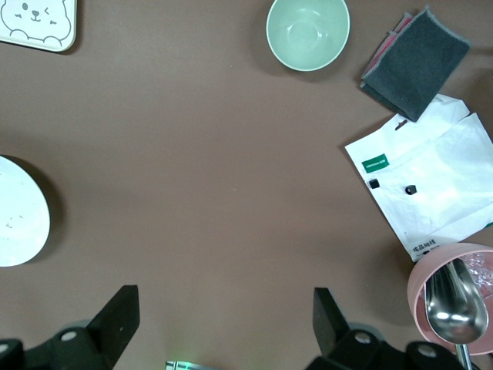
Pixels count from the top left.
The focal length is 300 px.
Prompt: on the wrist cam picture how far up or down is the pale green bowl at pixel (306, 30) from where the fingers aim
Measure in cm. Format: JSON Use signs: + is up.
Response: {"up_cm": 26.9}

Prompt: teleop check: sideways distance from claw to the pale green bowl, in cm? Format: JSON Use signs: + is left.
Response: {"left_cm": -10.6}

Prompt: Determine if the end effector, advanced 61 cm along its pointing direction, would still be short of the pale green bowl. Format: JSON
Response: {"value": false}

